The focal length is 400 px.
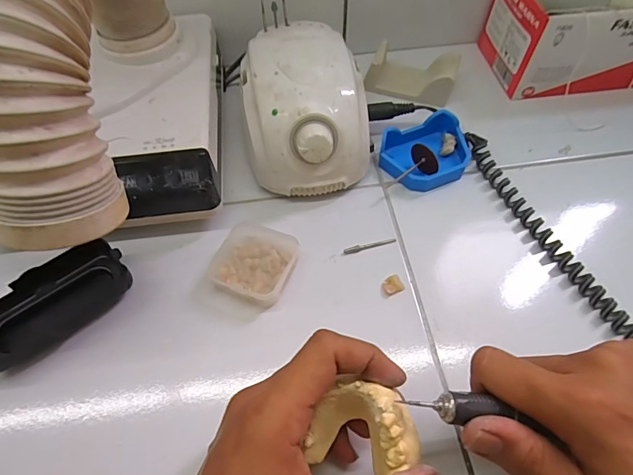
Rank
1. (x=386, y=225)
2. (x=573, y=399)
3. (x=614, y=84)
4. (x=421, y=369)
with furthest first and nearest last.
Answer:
(x=614, y=84), (x=386, y=225), (x=421, y=369), (x=573, y=399)

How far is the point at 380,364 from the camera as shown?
0.209m

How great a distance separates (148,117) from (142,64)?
56 millimetres

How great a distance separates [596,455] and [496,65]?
0.383 meters

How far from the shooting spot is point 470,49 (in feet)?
1.518

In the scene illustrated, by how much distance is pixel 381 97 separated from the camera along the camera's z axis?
0.422 m

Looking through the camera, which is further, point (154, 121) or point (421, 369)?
point (154, 121)

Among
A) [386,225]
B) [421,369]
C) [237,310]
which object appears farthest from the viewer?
[386,225]

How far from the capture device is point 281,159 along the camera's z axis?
0.319m

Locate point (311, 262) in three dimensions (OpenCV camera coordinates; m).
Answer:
(-0.004, 0.020, 0.316)

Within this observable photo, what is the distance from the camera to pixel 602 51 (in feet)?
1.200

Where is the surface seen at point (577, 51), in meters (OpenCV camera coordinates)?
(0.232, -0.166, 0.357)

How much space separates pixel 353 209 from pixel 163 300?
6.65 inches

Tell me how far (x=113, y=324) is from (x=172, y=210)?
3.70 inches

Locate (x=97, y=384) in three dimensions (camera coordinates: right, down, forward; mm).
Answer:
(-149, 100, 272)

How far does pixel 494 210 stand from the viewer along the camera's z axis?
34.6 centimetres

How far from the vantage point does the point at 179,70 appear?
342 millimetres

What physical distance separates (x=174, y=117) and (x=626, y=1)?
40.4 centimetres

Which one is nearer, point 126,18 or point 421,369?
point 421,369

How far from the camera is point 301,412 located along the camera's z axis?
18.8 cm

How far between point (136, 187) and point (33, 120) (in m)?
0.122

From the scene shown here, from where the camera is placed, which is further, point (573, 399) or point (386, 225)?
point (386, 225)

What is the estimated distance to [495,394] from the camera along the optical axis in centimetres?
20.7
